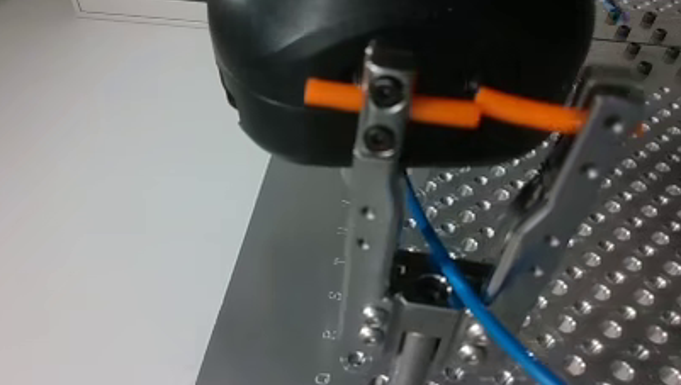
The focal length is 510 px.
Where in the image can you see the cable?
[444,260]

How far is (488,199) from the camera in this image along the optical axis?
28.4cm

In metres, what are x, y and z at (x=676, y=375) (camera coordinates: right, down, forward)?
(0.141, 0.077, 0.213)

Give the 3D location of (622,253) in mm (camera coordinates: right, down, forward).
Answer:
(142, 31, 260)

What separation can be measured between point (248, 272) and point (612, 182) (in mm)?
213

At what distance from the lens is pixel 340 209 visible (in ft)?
0.903

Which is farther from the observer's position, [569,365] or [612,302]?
[612,302]

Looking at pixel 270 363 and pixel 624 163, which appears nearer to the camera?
pixel 270 363

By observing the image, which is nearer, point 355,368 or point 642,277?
point 355,368

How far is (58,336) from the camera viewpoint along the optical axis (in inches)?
8.70

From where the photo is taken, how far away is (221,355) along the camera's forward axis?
0.696 feet

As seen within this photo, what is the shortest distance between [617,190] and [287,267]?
0.193 meters

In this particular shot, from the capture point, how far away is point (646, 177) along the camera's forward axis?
307 mm

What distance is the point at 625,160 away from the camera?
31.5 cm

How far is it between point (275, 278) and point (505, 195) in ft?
0.449

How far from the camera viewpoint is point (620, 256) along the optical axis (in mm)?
258

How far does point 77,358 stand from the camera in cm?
21.4

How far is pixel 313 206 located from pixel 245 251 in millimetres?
45
